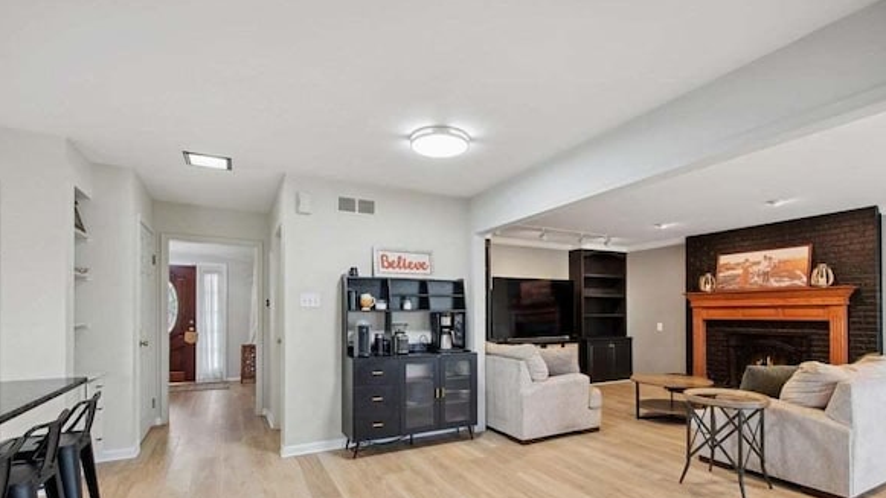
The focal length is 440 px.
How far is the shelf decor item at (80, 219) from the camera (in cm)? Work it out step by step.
Edge pixels: (75, 200), (84, 233)
Real size: about 27.6 cm
Size in the image = sqrt((84 - 75)^2 + (233 - 200)^2) = 34 px
Depth = focal length * real size / size in the image = 440 * 27.6 / 34 = 357.2 cm
